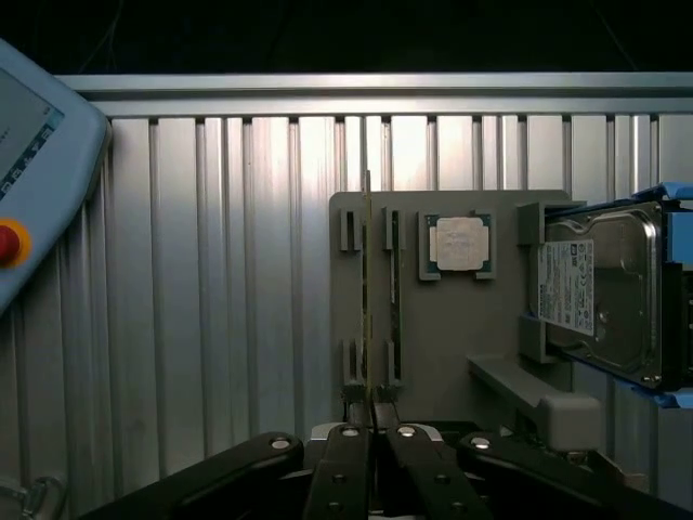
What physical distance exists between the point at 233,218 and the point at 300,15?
0.98 meters

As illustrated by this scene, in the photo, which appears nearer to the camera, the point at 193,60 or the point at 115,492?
the point at 115,492

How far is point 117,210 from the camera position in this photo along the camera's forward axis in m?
0.36

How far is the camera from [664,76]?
37.1cm

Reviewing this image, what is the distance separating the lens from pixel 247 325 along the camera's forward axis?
1.197ft

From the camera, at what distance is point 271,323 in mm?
365

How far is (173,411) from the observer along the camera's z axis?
36.5 centimetres

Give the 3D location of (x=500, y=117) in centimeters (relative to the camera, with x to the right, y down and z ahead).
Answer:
(13.6, -12.9, 37.0)

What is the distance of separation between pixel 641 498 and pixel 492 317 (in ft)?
0.96

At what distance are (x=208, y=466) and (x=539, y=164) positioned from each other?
367mm

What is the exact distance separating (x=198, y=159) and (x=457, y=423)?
306 millimetres

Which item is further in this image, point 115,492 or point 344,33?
point 344,33

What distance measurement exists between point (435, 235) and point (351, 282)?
0.08 m

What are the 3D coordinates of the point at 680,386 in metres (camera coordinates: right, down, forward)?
(0.174, 0.063, 0.219)

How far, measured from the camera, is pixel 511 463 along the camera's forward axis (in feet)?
0.30

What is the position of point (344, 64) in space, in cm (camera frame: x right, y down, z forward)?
(-0.1, -53.3, 112.6)

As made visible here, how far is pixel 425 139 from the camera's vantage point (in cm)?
36.7

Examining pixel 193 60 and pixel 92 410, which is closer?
pixel 92 410

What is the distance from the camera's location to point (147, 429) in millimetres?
365

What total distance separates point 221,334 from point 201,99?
20.2cm

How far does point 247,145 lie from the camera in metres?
0.37
